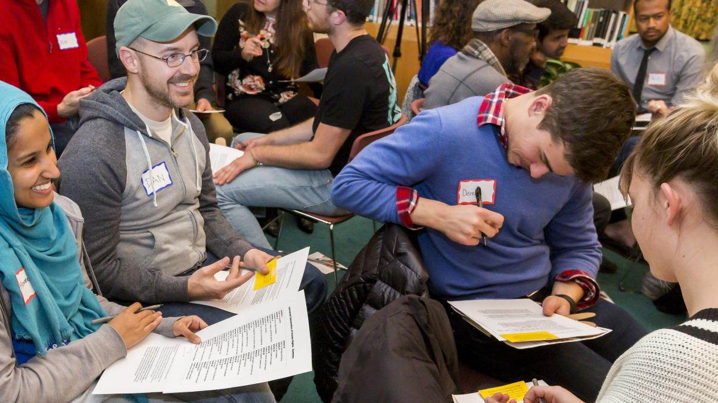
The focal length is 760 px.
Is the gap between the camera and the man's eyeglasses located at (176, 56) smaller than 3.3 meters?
yes
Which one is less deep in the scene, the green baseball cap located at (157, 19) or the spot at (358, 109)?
the green baseball cap located at (157, 19)
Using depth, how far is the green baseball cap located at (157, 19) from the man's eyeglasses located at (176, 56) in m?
about 0.08 meters
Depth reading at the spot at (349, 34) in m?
about 1.89 meters
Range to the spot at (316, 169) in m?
about 1.92 meters
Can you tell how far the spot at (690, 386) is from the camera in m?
about 0.77 meters
